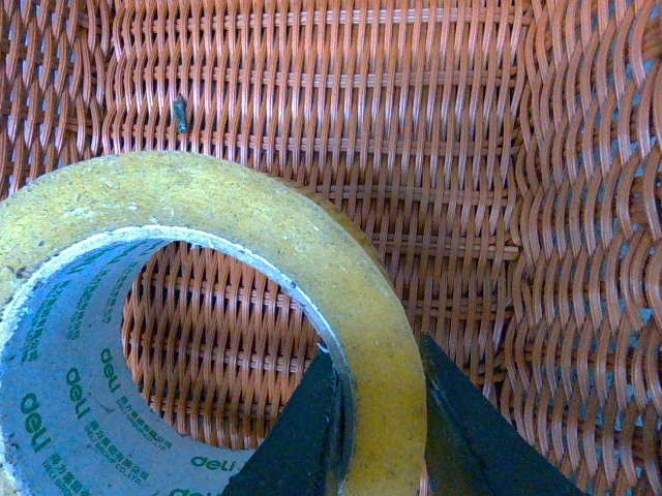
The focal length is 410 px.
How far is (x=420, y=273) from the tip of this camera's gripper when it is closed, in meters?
0.058

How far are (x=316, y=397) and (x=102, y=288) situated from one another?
0.242ft

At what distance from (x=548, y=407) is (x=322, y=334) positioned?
93 mm

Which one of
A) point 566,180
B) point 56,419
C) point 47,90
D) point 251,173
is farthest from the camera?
point 47,90

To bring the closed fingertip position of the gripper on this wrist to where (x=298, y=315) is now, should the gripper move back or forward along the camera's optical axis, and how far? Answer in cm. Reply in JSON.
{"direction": "forward", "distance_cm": 5.7}

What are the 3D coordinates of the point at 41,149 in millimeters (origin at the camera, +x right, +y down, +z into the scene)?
(-112, -40, 158)

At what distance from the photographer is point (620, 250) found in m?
0.116

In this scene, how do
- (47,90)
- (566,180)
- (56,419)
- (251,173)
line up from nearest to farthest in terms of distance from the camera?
(251,173), (56,419), (566,180), (47,90)

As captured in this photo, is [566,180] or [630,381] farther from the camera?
[566,180]

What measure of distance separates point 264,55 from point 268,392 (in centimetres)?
13.2

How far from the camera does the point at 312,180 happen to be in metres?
0.157

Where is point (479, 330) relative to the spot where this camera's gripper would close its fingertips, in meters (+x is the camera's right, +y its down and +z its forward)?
(0.045, 0.005, 0.046)

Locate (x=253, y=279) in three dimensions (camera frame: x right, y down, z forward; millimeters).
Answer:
(-30, 10, 162)

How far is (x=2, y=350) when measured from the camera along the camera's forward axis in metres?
0.085

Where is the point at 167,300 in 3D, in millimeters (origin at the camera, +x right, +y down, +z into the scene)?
(-66, 19, 166)

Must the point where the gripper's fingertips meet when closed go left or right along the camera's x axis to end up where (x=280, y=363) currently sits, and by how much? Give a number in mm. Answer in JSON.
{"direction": "left", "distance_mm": 27}

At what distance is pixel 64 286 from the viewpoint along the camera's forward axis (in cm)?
9.2

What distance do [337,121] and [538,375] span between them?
114 millimetres

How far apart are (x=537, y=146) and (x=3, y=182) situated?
0.193 metres

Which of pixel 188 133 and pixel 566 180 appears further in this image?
pixel 188 133

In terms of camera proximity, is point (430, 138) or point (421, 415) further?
point (430, 138)

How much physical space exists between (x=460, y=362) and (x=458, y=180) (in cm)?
6.6

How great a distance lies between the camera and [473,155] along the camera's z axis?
5.91 inches

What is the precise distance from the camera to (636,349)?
0.110 meters

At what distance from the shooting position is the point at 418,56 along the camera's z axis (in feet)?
0.503

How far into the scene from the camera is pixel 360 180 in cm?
15.6

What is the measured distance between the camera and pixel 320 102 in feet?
0.516
